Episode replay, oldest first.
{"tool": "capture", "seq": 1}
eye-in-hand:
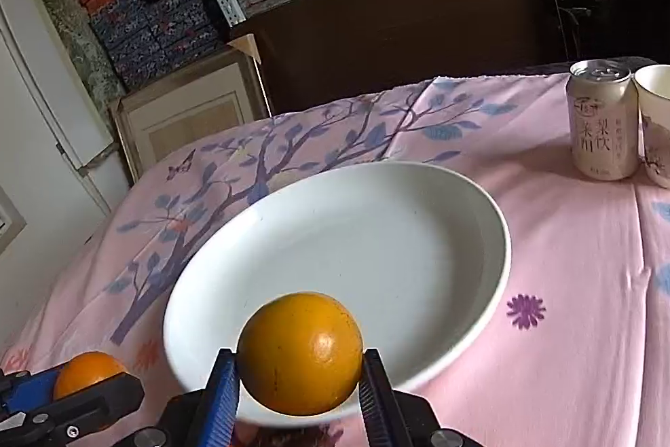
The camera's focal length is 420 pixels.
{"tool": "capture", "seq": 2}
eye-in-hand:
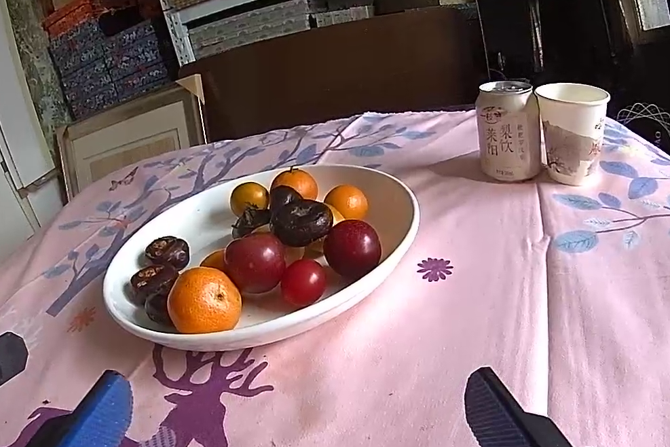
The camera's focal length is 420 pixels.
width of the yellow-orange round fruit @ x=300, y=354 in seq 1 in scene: 37 millimeters
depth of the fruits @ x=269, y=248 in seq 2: 262 millimeters
